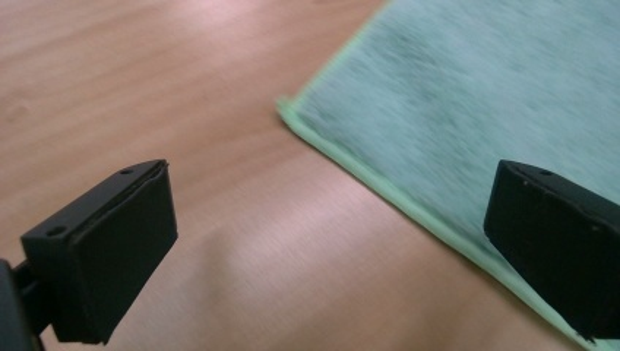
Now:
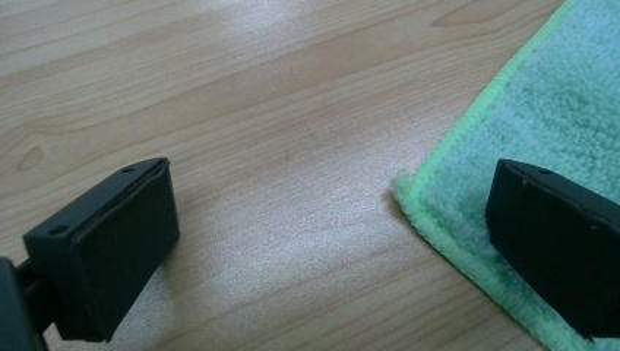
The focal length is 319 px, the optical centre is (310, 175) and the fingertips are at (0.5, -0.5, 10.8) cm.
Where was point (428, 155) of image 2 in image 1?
[303, 86]
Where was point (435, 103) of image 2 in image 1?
[311, 53]
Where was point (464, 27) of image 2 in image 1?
[338, 2]
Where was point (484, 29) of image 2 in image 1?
[353, 3]
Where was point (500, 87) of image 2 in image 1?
[358, 38]
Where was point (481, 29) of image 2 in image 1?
[351, 3]
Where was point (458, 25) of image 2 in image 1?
[335, 2]
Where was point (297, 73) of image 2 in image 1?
[214, 43]
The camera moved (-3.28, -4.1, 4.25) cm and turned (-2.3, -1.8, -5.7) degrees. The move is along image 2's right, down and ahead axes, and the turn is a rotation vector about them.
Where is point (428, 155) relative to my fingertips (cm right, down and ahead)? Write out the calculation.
Match in image 1: (303, 86)
Lens distortion: small
With the camera's turn undone = (303, 86) rotated by (2.3, 1.8, 5.7) degrees = (323, 72)
Shift in x = 323 - 428 = -105 px
Pixels from centre = 323 - 310 = 13 px
Depth = (focal length * move right - pixels from centre * move ahead) / shift = (319 * (-3.28) - 13 * 4.25) / (-105) = (-1046.32 - 55.25) / (-105) = -1101.57 / (-105) = 10.5 cm
Right of the camera = (x - centre x) * depth / focal length = (428 - 310) * 10.5 / 319 = 3.9 cm
Down from the camera = (y - centre y) * depth / focal length = (155 - 175) * 10.5 / 319 = -0.7 cm
From the fingertips = (right, down, depth) - fingertips = (3.9, -0.7, 10.5) - (0.5, -0.5, 10.8) = (3.4, -0.2, -0.3) cm
Between the fingers? maybe
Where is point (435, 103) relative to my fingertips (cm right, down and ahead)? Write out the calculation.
Match in image 1: (311, 53)
Lens distortion: small
With the camera's turn undone = (311, 53) rotated by (2.3, 1.8, 5.7) degrees = (334, 39)
Shift in x = 334 - 435 = -101 px
Pixels from centre = 334 - 310 = 24 px
Depth = (focal length * move right - pixels from centre * move ahead) / shift = (319 * (-3.28) - 24 * 4.25) / (-101) = (-1046.32 - 102) / (-101) = -1148.32 / (-101) = 11.4 cm
Right of the camera = (x - centre x) * depth / focal length = (435 - 310) * 11.4 / 319 = 4.5 cm
Down from the camera = (y - centre y) * depth / focal length = (103 - 175) * 11.4 / 319 = -2.6 cm
From the fingertips = (right, down, depth) - fingertips = (4.5, -2.6, 11.4) - (0.5, -0.5, 10.8) = (4.0, -2.1, 0.6) cm
Between the fingers? no
